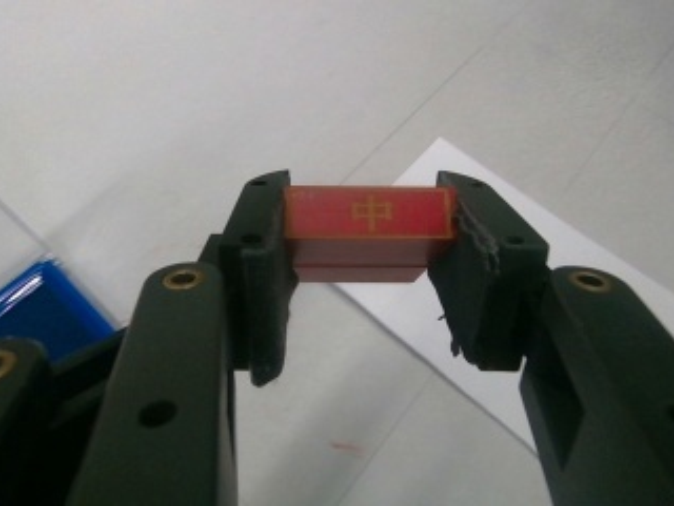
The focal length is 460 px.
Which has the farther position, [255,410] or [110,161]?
[110,161]

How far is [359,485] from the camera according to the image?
0.575ft

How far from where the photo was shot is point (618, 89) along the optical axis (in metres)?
0.28

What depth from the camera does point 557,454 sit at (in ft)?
0.23

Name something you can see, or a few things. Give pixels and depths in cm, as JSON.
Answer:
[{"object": "small red block", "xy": [367, 224], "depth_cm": 9.7}]

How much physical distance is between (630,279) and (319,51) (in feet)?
0.69

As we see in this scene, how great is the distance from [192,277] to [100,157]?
0.19 m

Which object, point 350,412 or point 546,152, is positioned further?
point 546,152

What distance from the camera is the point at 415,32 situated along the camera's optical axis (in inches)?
11.39

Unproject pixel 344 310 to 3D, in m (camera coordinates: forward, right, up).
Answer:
(0.206, 0.003, -0.026)

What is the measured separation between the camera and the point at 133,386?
5.5 cm

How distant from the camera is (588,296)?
0.07 m

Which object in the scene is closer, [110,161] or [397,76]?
[110,161]

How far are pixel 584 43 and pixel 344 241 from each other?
0.29m

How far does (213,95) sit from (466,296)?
213mm

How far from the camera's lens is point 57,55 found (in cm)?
26.0

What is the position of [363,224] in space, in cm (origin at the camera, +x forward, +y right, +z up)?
(9.7, 0.5, 0.6)

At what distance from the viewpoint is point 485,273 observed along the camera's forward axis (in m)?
0.08
